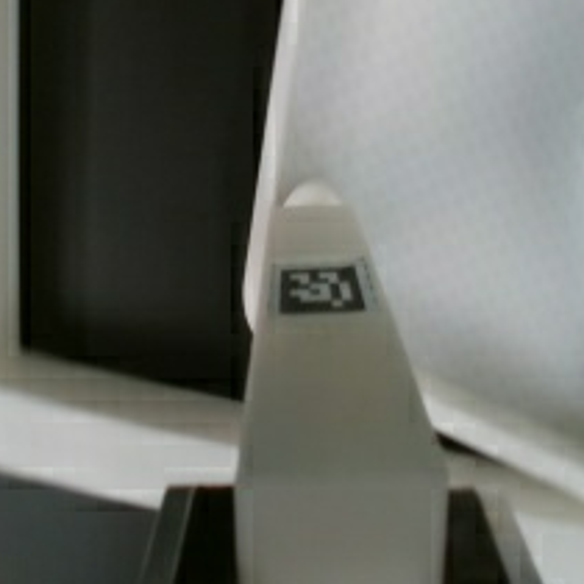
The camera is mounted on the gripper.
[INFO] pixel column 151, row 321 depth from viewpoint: 219 mm
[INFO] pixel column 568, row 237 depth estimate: 192 mm
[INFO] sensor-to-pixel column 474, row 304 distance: 199 mm
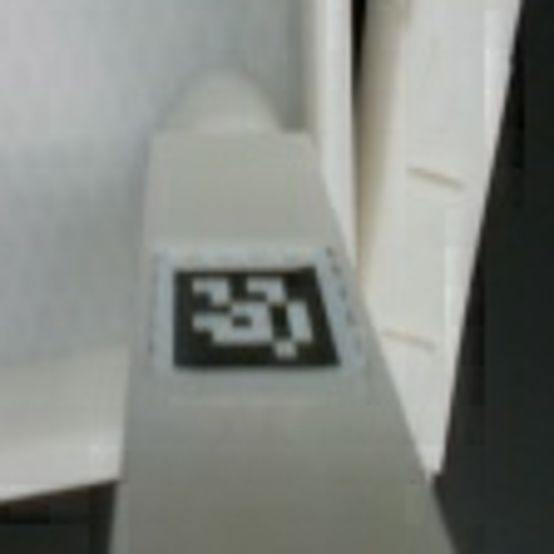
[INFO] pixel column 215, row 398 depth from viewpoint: 89 mm
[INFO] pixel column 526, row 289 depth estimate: 196 mm
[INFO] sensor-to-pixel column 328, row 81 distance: 150 mm
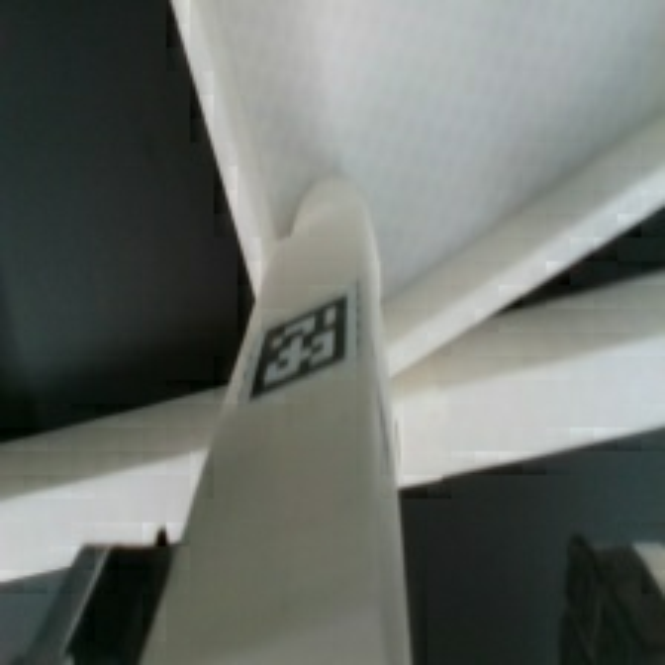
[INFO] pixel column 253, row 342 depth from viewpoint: 112 mm
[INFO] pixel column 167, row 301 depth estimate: 192 mm
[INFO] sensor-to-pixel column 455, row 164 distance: 179 mm
